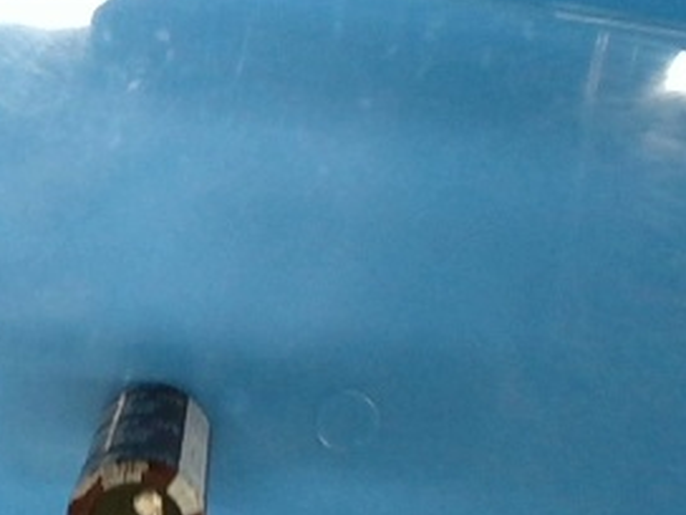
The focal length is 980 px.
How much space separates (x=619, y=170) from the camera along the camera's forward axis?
249 millimetres

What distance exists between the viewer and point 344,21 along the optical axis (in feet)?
0.765

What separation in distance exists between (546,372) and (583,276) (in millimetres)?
26

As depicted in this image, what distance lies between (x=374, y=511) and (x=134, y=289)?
8.7cm

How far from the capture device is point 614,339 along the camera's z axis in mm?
260

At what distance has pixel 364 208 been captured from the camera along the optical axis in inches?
9.65

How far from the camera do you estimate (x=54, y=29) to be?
8.88 inches

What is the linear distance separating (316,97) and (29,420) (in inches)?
4.41

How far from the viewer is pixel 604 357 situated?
26.1cm

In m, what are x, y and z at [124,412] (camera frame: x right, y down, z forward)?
(-0.053, 0.038, 0.233)

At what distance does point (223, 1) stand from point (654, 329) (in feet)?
0.441

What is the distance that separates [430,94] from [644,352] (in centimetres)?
8.5

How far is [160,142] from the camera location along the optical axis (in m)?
0.235

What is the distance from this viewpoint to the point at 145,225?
0.240 m

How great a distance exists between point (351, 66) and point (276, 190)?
0.035 meters

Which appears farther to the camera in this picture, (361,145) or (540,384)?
(540,384)

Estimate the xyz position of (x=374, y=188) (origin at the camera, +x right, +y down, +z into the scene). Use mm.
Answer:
(7, -17, 244)

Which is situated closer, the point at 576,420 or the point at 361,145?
the point at 361,145

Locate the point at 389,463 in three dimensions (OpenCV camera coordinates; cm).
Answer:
(1.1, 5.3, 26.2)

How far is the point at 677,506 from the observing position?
273mm
